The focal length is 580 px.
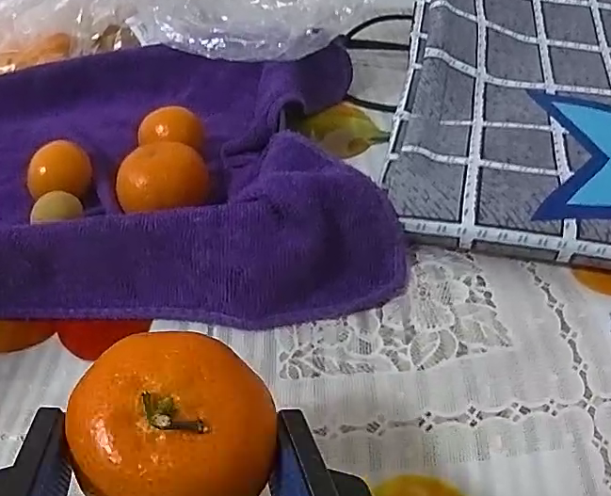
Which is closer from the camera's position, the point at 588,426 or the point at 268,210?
the point at 588,426

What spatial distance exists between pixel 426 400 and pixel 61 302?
13.8cm

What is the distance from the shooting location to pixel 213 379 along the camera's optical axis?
0.343ft

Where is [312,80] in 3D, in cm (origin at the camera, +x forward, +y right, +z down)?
(31.7, 0.6, -9.3)

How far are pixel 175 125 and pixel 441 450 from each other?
192mm

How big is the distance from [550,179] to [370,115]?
136mm

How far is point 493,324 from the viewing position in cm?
19.1

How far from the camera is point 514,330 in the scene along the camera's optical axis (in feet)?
0.616

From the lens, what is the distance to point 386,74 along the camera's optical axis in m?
0.365

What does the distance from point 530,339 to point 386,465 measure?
0.222 ft

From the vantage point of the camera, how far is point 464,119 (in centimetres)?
27.5

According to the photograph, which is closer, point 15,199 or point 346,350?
point 346,350

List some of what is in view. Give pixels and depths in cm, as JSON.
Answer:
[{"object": "towel", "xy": [121, 258], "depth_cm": 19.8}]

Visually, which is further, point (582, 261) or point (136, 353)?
point (582, 261)

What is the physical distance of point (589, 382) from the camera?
168 mm

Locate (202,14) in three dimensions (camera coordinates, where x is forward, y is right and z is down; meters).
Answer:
(0.357, -0.062, -0.155)

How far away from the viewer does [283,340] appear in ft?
0.644

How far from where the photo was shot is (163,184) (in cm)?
23.3
